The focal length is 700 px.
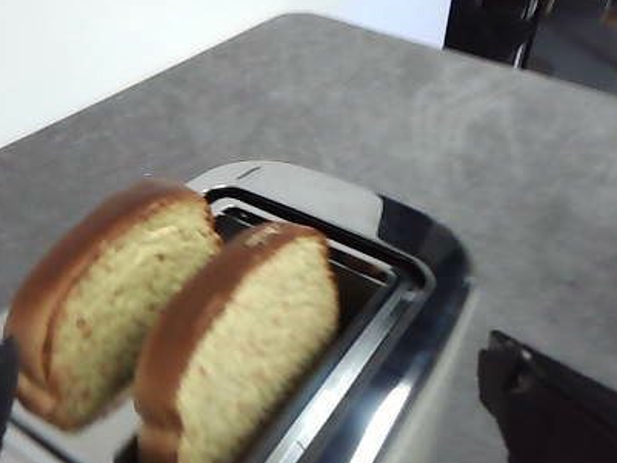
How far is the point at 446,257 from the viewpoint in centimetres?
32.6

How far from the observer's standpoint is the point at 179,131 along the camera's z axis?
761 mm

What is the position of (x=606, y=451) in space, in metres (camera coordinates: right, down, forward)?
(0.040, 0.030, 0.100)

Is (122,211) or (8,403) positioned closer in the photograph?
(8,403)

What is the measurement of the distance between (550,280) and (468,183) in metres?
0.148

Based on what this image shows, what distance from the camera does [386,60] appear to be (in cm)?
94.6

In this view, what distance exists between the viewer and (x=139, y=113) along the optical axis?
788 millimetres

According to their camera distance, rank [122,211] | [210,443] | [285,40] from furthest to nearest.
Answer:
1. [285,40]
2. [122,211]
3. [210,443]

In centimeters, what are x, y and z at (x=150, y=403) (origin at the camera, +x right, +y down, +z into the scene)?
(-5.1, 5.5, 22.2)

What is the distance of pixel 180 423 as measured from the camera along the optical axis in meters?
0.223

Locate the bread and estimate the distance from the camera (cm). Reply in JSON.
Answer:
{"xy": [250, 354], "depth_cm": 25.0}

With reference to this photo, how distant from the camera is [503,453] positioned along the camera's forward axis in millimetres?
461

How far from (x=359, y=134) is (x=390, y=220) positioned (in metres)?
0.447

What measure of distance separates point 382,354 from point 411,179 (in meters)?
0.456

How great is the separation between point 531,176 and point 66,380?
58.3 centimetres

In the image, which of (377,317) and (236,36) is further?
(236,36)

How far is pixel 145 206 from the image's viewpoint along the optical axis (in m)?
0.268

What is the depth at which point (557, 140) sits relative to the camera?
0.791 m
